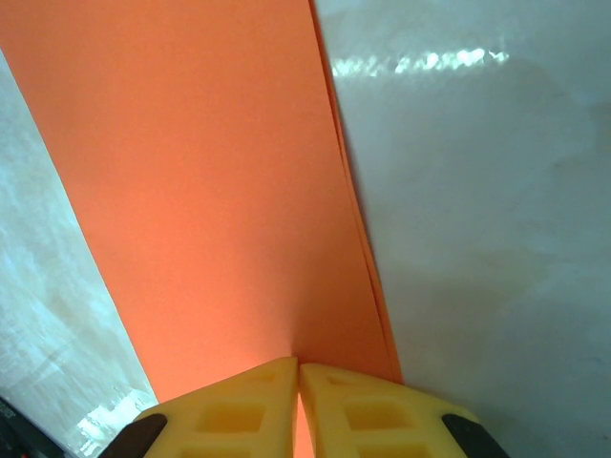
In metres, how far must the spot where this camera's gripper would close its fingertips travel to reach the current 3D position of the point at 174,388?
0.06

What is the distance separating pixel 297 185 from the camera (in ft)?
0.21

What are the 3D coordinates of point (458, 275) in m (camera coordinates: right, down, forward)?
(0.024, 0.007, 0.058)

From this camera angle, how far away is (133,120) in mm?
81

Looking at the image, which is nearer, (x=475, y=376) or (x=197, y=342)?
(x=475, y=376)

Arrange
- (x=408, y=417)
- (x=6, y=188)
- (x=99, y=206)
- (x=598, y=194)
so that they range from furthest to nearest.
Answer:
(x=6, y=188) → (x=99, y=206) → (x=408, y=417) → (x=598, y=194)

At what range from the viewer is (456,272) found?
5.8 centimetres

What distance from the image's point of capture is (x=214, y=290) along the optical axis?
91 millimetres

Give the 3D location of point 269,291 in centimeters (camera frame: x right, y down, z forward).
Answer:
(-0.8, 1.2, 8.0)

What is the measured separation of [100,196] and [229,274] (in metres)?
0.05

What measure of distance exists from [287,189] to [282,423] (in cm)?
3.9

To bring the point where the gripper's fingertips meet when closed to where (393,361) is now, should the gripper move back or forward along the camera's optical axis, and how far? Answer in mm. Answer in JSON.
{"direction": "back", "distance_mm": 21}

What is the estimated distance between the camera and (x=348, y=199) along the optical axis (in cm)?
6.1

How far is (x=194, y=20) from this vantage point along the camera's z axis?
6.2 centimetres

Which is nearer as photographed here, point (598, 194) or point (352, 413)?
point (598, 194)

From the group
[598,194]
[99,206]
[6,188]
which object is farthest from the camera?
[6,188]

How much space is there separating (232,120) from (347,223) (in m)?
0.03

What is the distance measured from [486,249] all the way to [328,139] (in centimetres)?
2.9

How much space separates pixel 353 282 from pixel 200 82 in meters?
0.04

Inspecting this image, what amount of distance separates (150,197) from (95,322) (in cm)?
8.7

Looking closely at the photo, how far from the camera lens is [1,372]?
30.7 centimetres

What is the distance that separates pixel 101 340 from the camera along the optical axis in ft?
0.51

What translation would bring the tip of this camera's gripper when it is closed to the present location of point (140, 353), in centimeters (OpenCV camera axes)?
(-6.0, 0.8, 4.1)

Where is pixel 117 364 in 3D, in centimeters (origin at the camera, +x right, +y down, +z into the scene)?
(-7.9, 5.5, 15.5)

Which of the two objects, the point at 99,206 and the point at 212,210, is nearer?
the point at 212,210

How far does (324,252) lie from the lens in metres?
0.07

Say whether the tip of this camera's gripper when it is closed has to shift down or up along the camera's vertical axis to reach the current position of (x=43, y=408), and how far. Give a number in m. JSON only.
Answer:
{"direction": "down", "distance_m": 0.096}
